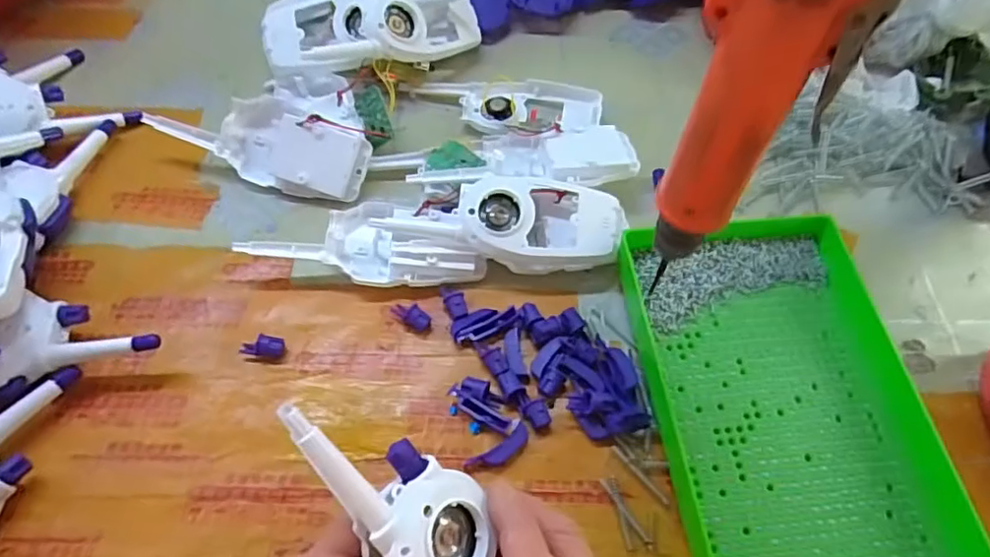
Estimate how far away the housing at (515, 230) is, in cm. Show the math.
Edges: (371, 219), (616, 255)
Real size ≈ 17.0 cm
Apparent size = √((616 - 371)² + (255 - 219)²) = 248 px
Focal length ≈ 610 px
Distance = focal length × real size / apparent size = 610 × 17.0 / 248 = 41.8 cm
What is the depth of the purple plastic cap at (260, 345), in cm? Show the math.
Edges: (241, 344), (285, 353)
Real size ≈ 2.9 cm
Apparent size = √((285 - 241)² + (353 - 344)²) = 45 px
Distance = focal length × real size / apparent size = 610 × 2.9 / 45 = 39.3 cm
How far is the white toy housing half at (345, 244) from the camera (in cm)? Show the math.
Edges: (233, 251), (474, 251)
Real size ≈ 16.8 cm
Apparent size = 474 - 233 = 241 px
Distance = focal length × real size / apparent size = 610 × 16.8 / 241 = 42.5 cm
